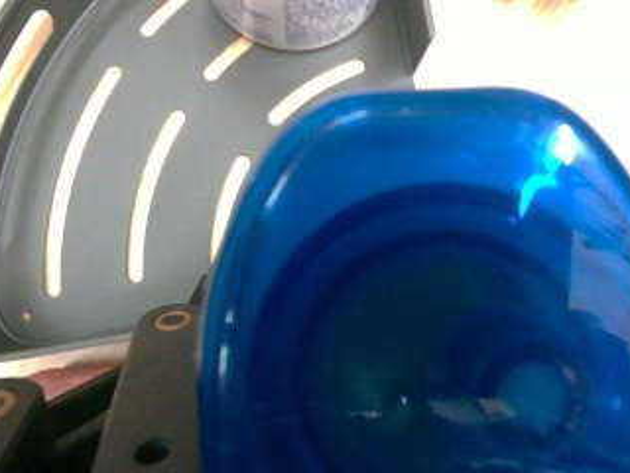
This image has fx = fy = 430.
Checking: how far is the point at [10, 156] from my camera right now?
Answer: Approx. 20.5 cm.
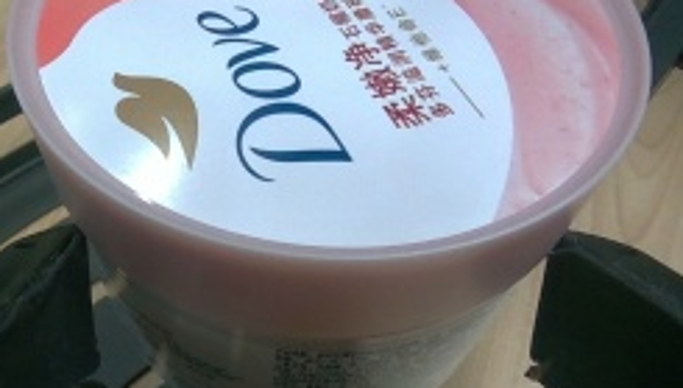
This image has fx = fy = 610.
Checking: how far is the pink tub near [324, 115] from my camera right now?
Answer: Approx. 7.5 cm.
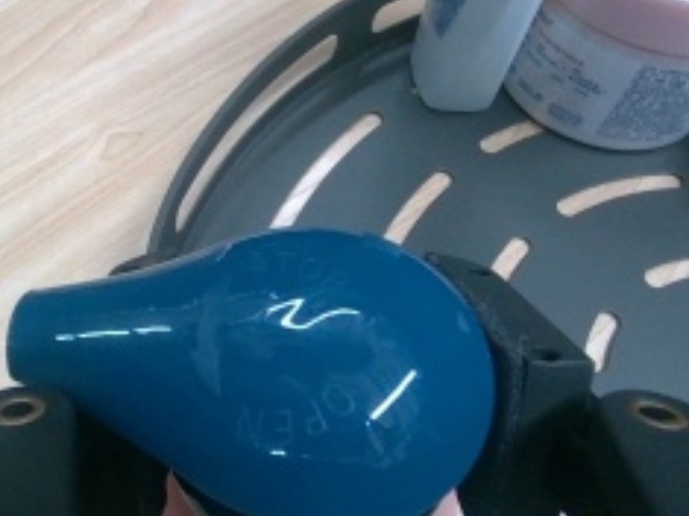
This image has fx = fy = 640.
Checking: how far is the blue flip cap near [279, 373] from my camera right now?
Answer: Approx. 7.1 cm.
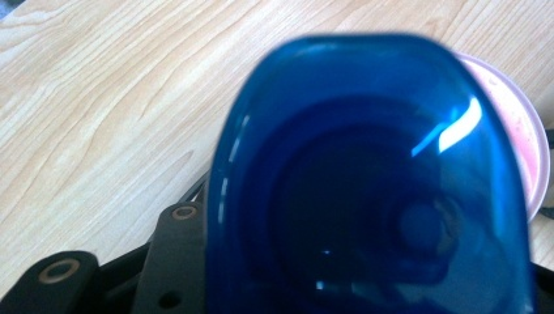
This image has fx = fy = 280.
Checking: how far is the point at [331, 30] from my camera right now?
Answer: Approx. 21.9 cm.
